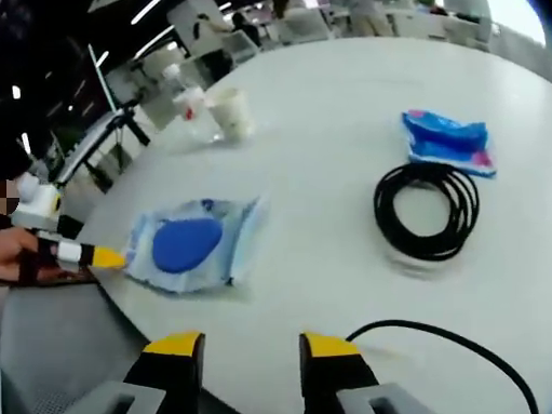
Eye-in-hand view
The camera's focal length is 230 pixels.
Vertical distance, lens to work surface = 18 cm
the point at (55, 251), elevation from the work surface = 11 cm
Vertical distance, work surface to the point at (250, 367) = 0 cm
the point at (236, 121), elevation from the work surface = 4 cm
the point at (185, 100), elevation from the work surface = 11 cm
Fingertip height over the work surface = 6 cm
